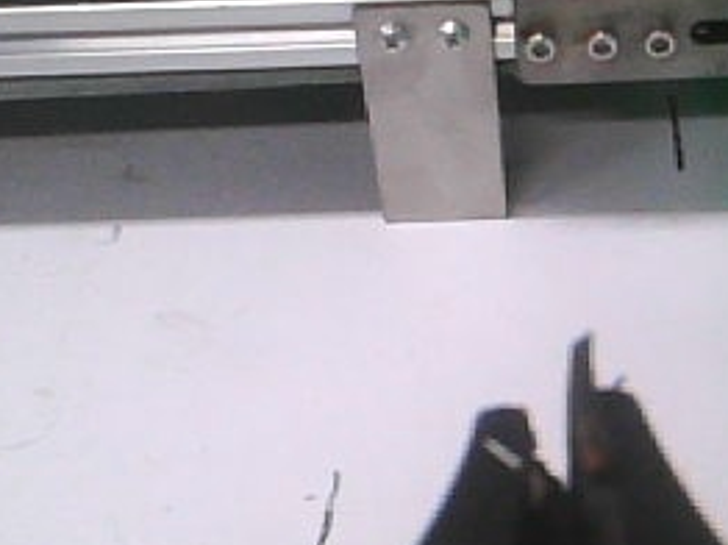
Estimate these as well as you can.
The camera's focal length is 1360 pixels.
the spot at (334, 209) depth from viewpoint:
37.4 cm.
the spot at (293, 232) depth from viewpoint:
37.0 cm.
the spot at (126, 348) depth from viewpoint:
34.5 cm.
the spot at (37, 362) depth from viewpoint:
34.5 cm.
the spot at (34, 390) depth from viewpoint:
33.9 cm.
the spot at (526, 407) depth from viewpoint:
31.4 cm.
